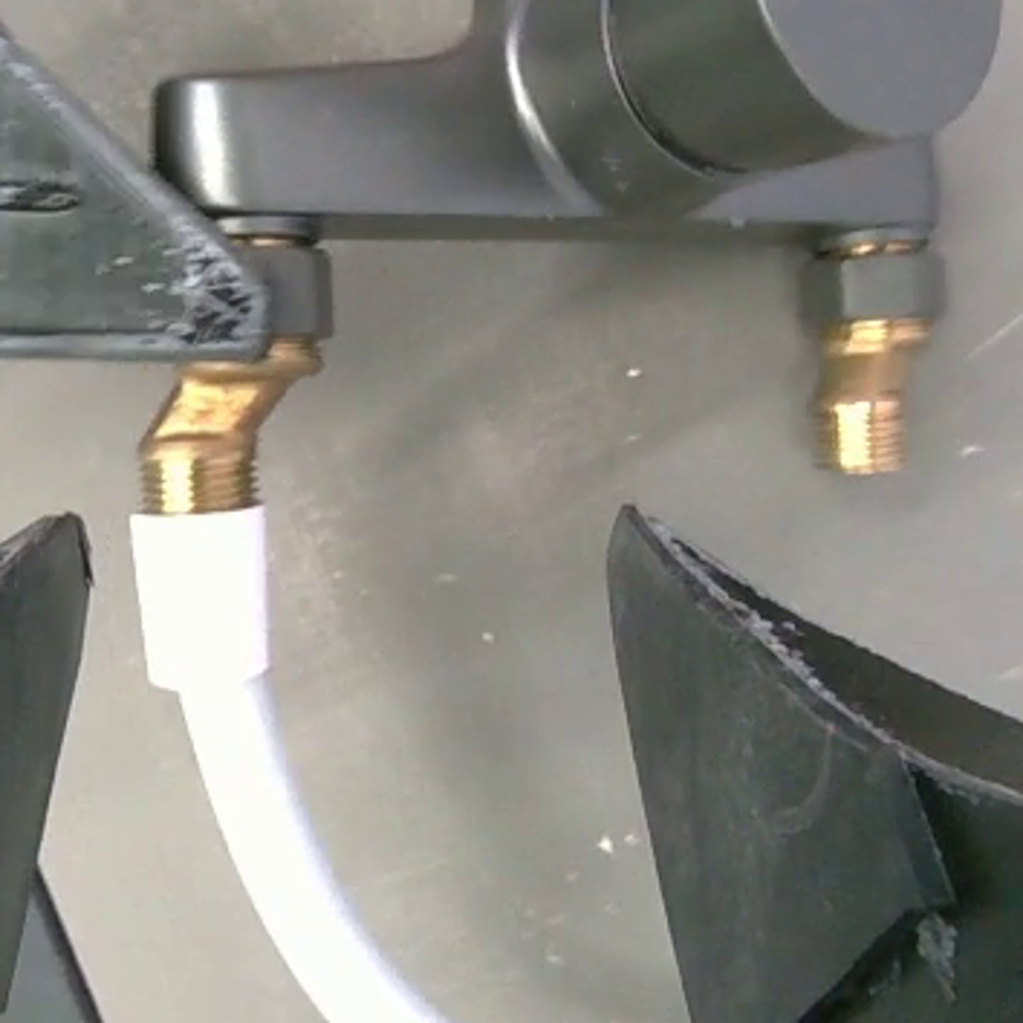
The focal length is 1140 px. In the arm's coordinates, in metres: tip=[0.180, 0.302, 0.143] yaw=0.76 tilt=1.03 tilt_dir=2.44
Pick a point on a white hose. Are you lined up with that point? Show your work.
White hose: pixel (200, 573)
Going straight down, the gripper lands at: (450, 550)
Gap right in the picture ≈ -0.031 m
Gap up in the picture ≈ -0.005 m
Picture right, in the arm's axes = (cos(yaw), sin(yaw)) = (cos(0.76), sin(0.76)) = (0.725, 0.689)
Picture up, in the arm's axes = (-sin(yaw), cos(yaw)) = (-0.689, 0.725)
Move = gap right × picture right + gap up × picture up = -0.031 × (0.725, 0.689) + (-0.005) × (-0.689, 0.725) = (-0.019, -0.025) m
Goal = tip + move = (0.180, 0.302) + (-0.019, -0.025) = (0.161, 0.277) m
Distance to move = √((-0.019)² + (-0.025)²) = 0.031 m
Lined up (within 0.02 m)? 0.031 ≥ 0.02, so no
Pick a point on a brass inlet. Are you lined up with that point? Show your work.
Brass inlet: pixel (862, 351)
Going straight down, the gripper lands at: (450, 550)
Gap right in the picture ≈ 0.092 m
Gap up in the picture ≈ 0.043 m
Picture right, in the arm's axes = (cos(yaw), sin(yaw)) = (cos(0.76), sin(0.76)) = (0.725, 0.689)
Picture up, in the arm's axes = (-sin(yaw), cos(yaw)) = (-0.689, 0.725)
Move = gap right × picture right + gap up × picture up = 0.092 × (0.725, 0.689) + 0.043 × (-0.689, 0.725) = (0.037, 0.095) m
Goal = tip + move = (0.180, 0.302) + (0.037, 0.095) = (0.217, 0.397) m
Distance to move = √(0.037² + 0.095²) = 0.102 m
Lined up (within 0.02 m)? 0.102 ≥ 0.02, so no
